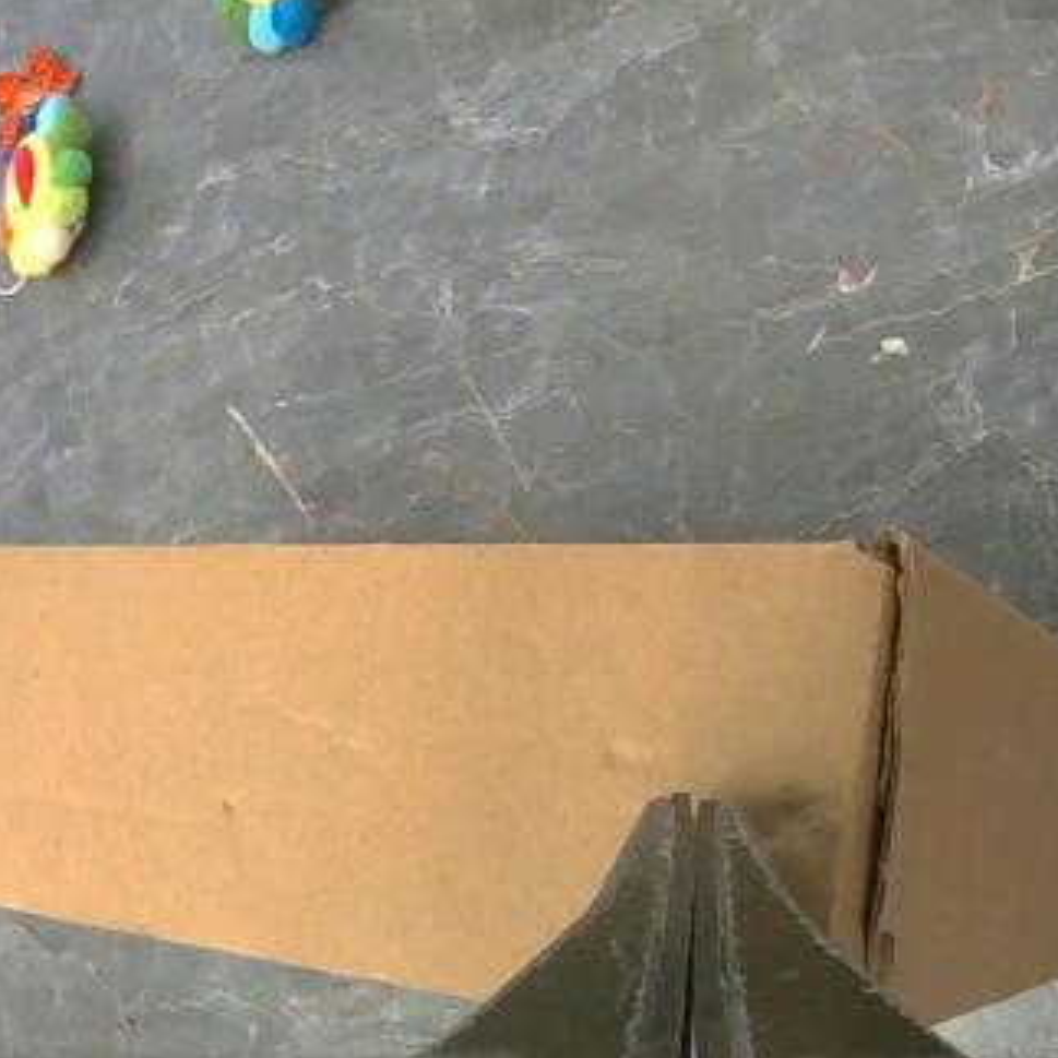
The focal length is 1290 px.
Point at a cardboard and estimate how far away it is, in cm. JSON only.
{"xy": [361, 761], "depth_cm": 17.6}
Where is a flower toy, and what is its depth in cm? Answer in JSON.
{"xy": [47, 139], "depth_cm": 49.9}
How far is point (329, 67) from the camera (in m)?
0.469
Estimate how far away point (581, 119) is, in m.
0.413
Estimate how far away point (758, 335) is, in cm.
37.2
